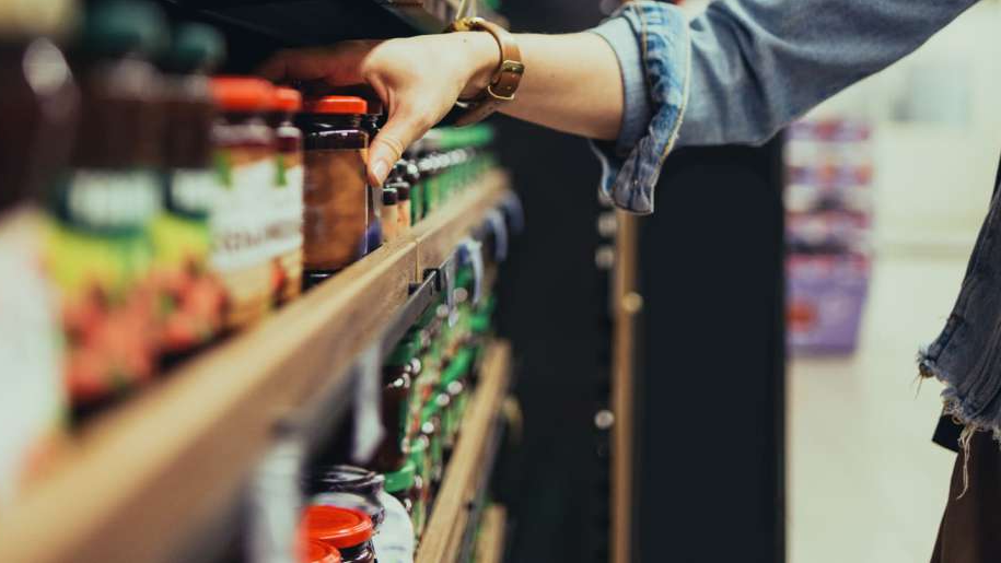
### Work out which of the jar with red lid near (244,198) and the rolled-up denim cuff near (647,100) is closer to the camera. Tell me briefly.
That's the jar with red lid.

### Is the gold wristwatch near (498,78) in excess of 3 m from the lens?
No

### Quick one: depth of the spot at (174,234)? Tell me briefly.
About 0.77 m.

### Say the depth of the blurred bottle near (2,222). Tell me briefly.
0.66 m.

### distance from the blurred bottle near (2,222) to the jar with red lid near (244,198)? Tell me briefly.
My estimate is 0.19 m.

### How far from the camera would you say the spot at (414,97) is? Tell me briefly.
The camera is 1.23 m from the spot at (414,97).

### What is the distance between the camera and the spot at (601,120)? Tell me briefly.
It's 1.43 m away.

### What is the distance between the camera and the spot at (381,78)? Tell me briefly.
Close to 1.24 m.

